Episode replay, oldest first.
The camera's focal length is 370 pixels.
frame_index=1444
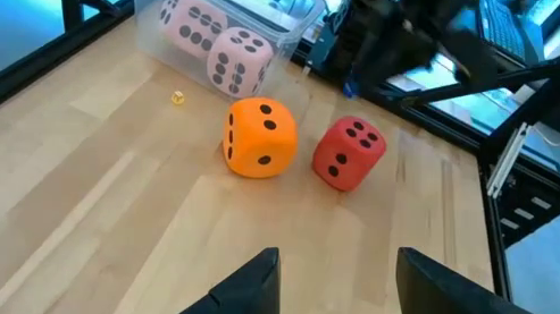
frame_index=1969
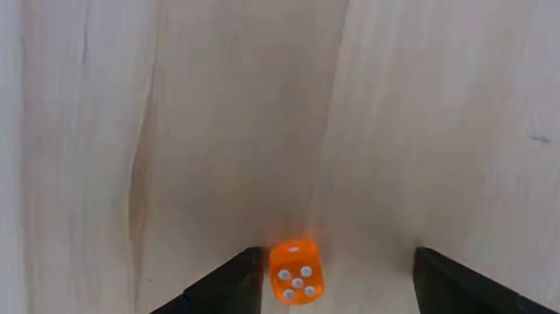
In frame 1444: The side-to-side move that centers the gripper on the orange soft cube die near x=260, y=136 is 6.1 centimetres to the left.
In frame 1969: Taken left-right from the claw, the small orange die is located 1.1 centimetres to the left.
